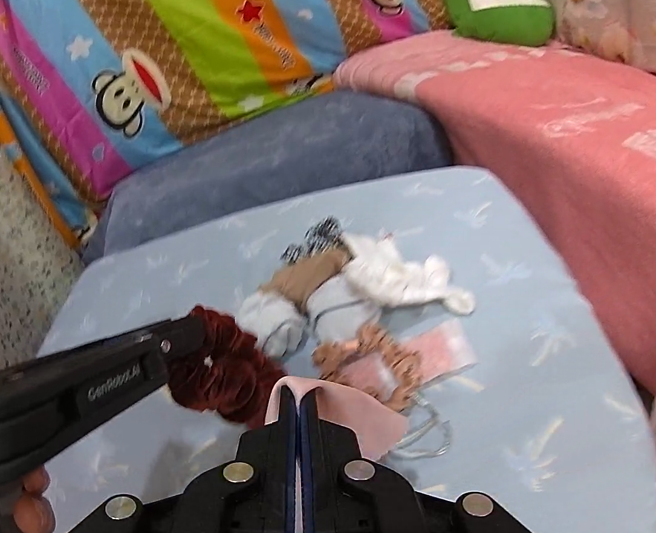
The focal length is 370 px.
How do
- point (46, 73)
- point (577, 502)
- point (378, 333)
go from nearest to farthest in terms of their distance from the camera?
1. point (577, 502)
2. point (378, 333)
3. point (46, 73)

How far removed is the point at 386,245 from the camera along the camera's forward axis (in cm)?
37.1

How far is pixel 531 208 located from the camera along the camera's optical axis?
511 mm

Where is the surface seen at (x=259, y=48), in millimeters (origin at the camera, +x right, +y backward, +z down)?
(-158, -822, -557)

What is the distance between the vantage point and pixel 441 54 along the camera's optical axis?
0.819 metres

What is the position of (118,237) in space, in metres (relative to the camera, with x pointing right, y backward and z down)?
(-0.387, -0.623, -0.062)

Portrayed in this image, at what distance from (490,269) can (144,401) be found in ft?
1.121

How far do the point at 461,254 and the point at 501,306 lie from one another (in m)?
0.074

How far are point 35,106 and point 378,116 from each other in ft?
2.554

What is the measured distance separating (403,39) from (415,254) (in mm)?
902

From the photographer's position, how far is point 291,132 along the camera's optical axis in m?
0.790

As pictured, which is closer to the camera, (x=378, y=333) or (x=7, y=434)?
(x=7, y=434)

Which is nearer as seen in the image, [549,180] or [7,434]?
[7,434]

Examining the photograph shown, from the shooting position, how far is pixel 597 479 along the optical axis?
161 millimetres

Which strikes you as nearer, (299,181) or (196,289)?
(196,289)

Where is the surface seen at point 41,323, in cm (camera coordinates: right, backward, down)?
(-68.3, -69.9, 11.8)

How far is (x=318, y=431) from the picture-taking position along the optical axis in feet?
0.312

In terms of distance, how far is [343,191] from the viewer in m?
0.488

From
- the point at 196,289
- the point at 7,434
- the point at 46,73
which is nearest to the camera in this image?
the point at 7,434

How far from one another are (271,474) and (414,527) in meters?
0.036

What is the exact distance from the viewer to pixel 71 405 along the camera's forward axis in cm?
7.7

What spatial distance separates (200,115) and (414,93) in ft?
1.715

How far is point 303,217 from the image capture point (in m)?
0.463
